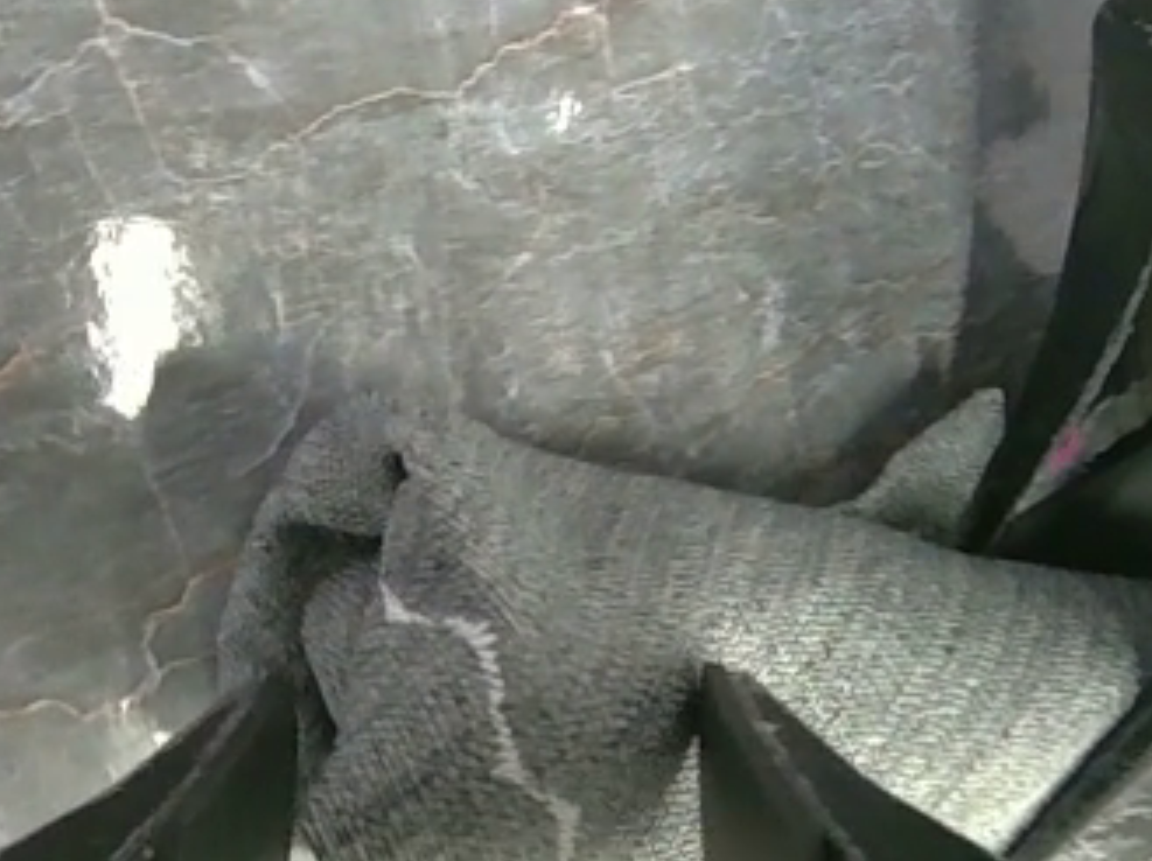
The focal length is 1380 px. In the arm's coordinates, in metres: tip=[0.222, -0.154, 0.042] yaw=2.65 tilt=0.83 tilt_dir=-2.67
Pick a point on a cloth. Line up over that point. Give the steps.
Cloth: pixel (495, 617)
Where the gripper would land: (494, 709)
Offset right in the picture ≈ 0.002 m
Offset up in the picture ≈ 0.009 m
Picture right, in the arm's axes = (cos(yaw), sin(yaw)) = (cos(2.65), sin(2.65)) = (-0.882, 0.472)
Picture up, in the arm's axes = (-sin(yaw), cos(yaw)) = (-0.472, -0.882)
Move = offset right × picture right + offset up × picture up = 0.002 × (-0.882, 0.472) + 0.009 × (-0.472, -0.882) = (-0.006, -0.007) m
Goal = tip + move = (0.222, -0.154) + (-0.006, -0.007) = (0.216, -0.161) m
Distance to move = √((-0.006)² + (-0.007)²) = 0.009 m
Lined up before moving (within 0.02 m)? 0.009 < 0.02, so yes
